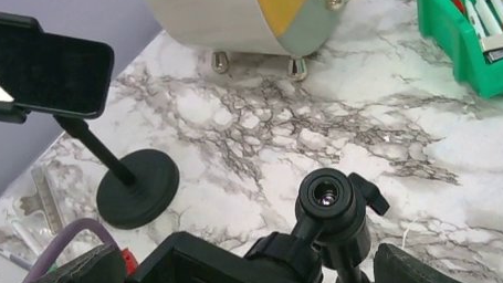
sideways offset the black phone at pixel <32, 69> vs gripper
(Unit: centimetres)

left by 18.2 centimetres

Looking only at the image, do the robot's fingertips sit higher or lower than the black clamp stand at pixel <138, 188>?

lower

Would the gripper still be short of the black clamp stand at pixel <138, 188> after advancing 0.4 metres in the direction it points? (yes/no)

no

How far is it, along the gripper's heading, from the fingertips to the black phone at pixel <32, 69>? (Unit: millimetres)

230 millimetres

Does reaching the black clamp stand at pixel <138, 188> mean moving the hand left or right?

left

